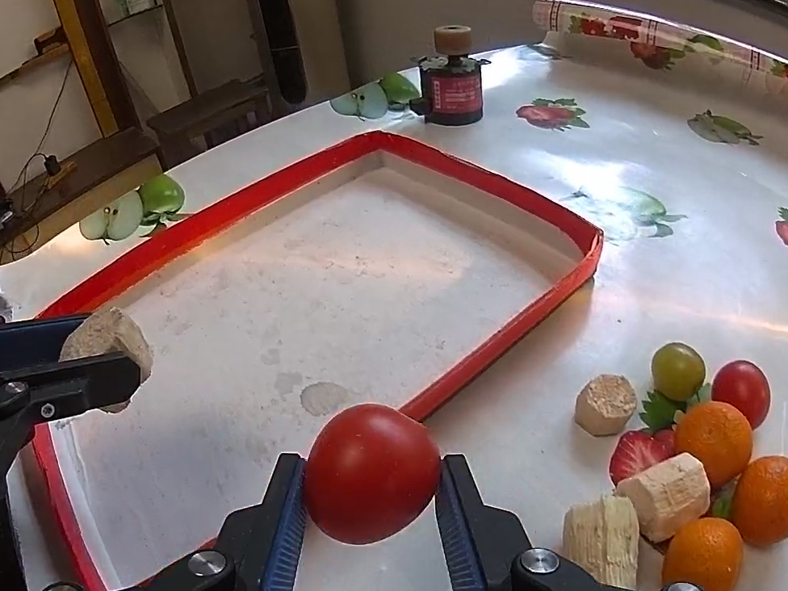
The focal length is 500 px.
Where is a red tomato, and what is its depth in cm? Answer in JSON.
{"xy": [375, 463], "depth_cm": 10.5}
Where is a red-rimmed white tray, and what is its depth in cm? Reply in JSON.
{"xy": [384, 267], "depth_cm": 29.1}
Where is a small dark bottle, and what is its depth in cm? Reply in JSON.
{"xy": [451, 77], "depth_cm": 39.2}
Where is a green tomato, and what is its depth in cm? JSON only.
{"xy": [676, 365], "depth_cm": 19.6}
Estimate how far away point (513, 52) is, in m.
0.534
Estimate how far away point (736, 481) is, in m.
0.166
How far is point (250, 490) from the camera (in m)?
0.204
